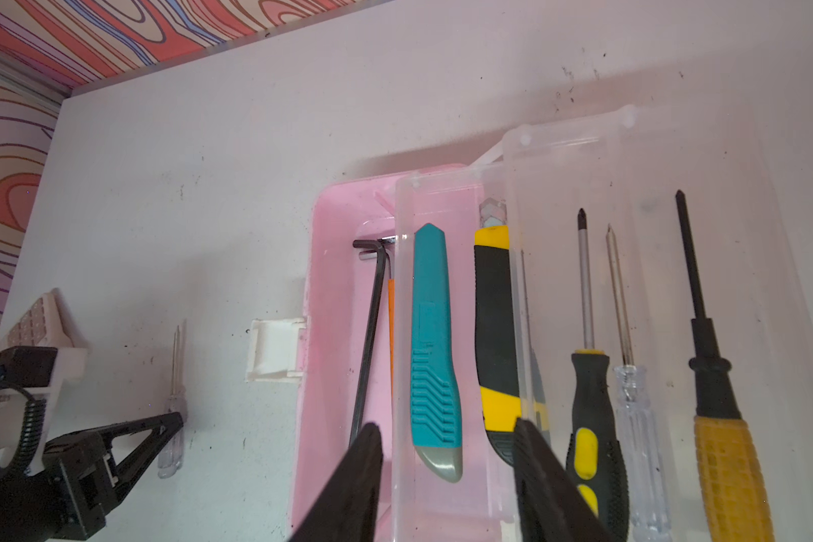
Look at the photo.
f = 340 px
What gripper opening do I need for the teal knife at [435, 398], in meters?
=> That'd be about 0.028 meters.
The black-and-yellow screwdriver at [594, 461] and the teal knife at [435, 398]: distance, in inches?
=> Looks like 3.9 inches.
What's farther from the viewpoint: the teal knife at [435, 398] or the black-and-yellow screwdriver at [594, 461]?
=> The teal knife, by depth.
